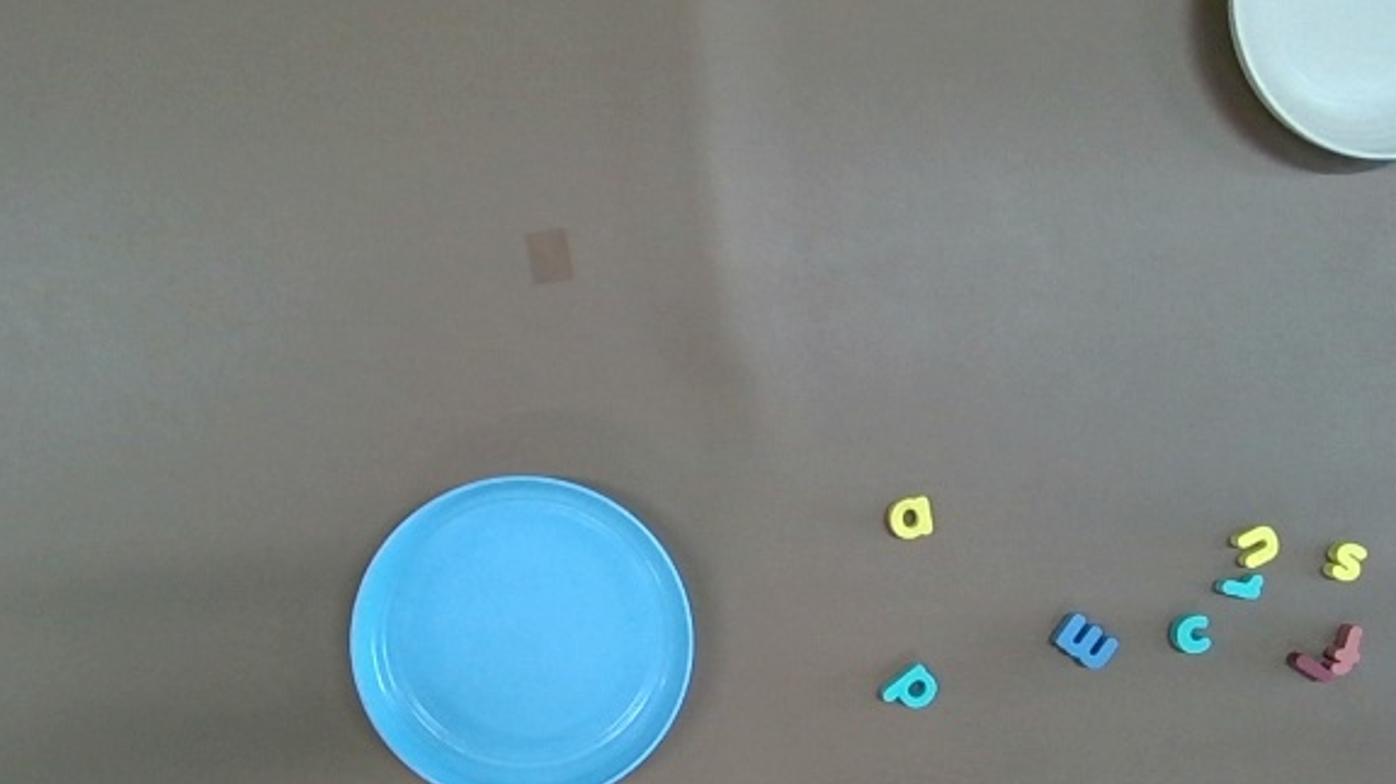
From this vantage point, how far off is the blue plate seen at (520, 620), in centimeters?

56.3 cm

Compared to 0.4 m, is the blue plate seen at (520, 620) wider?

no

